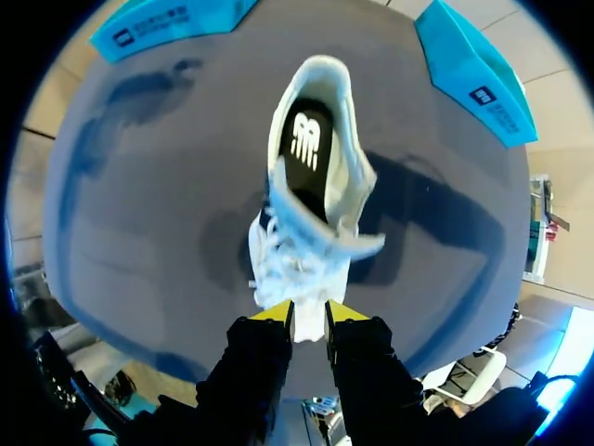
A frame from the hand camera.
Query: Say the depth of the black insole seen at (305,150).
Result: 19.4 cm
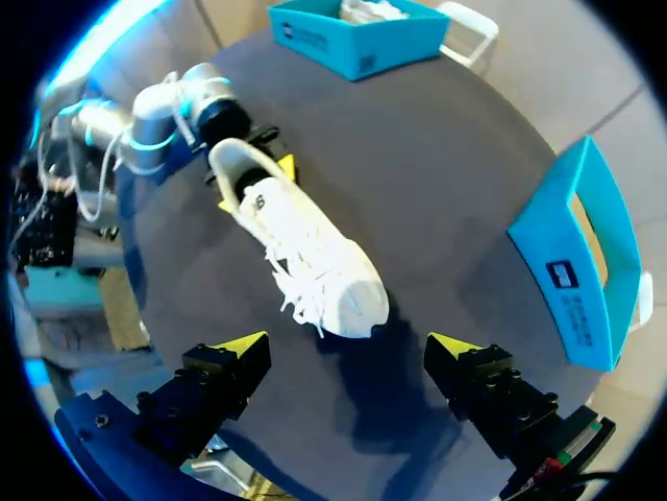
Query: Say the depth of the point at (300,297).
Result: 22.5 cm
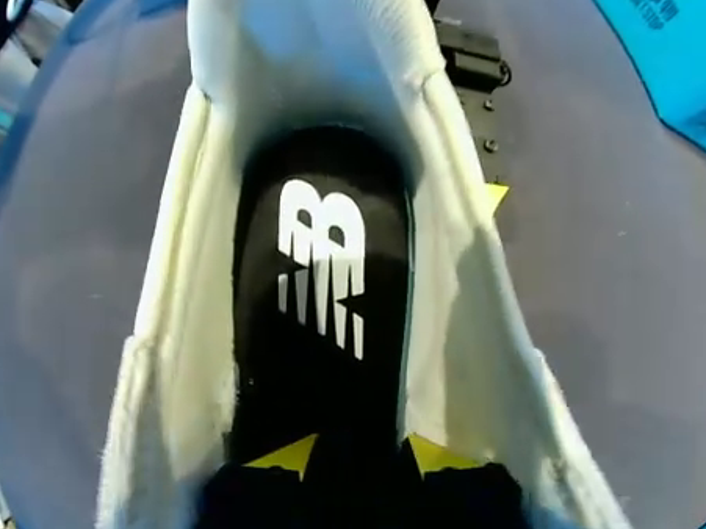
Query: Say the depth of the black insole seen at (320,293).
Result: 10.8 cm
